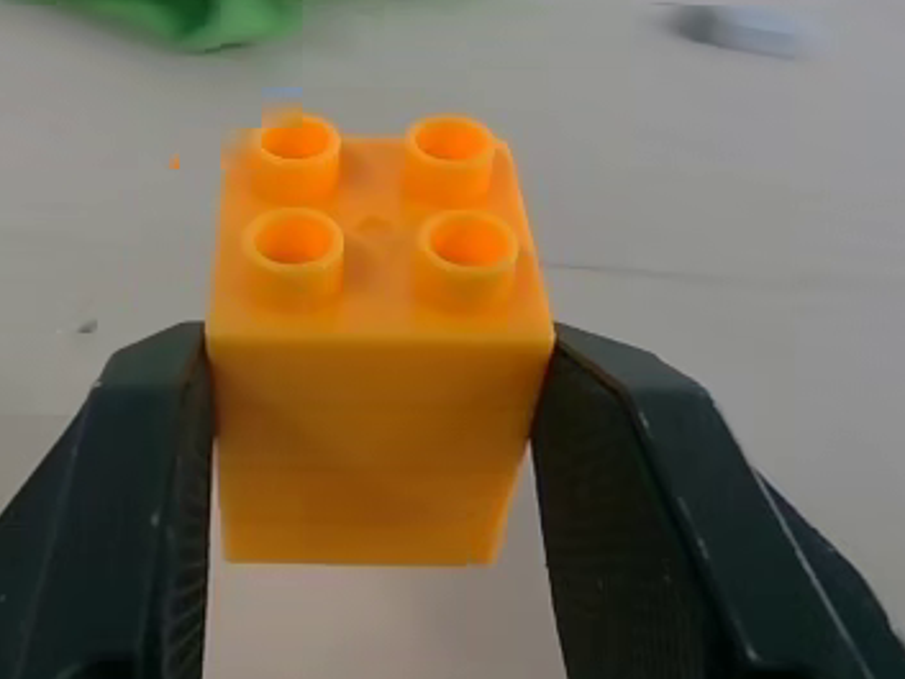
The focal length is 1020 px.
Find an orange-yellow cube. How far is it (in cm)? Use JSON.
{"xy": [375, 329], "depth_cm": 8.8}
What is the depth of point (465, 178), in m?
0.10
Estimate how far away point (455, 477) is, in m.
0.10
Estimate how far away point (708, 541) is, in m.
0.06
